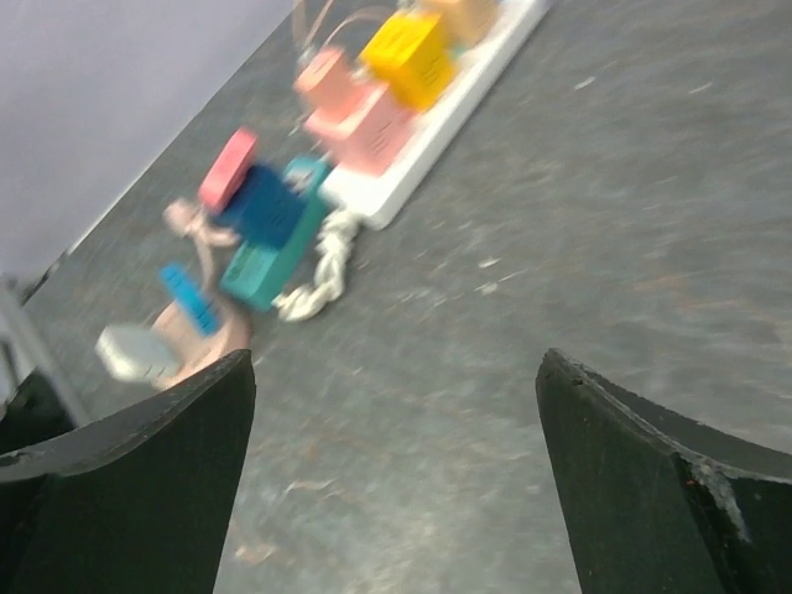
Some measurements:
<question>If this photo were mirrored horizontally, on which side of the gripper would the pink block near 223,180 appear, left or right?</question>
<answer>right</answer>
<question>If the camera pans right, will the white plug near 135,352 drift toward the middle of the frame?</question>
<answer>no</answer>
